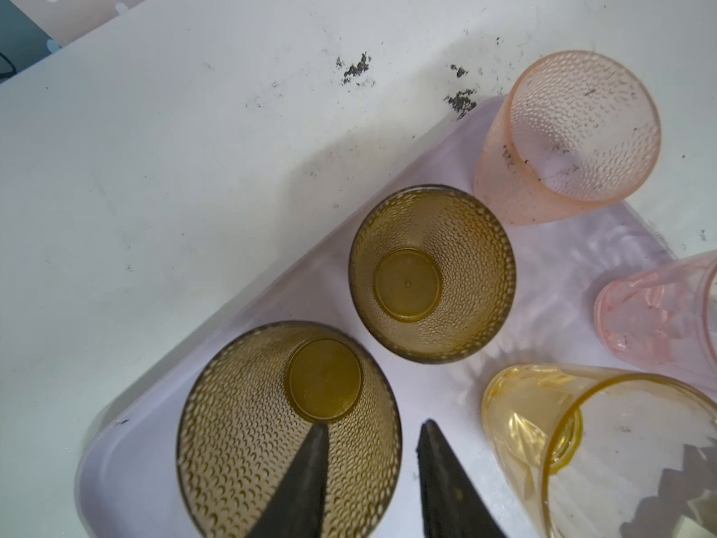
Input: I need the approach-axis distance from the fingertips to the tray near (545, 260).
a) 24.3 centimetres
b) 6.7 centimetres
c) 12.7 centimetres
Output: c) 12.7 centimetres
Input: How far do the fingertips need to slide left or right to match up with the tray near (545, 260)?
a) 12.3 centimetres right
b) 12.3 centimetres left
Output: a) 12.3 centimetres right
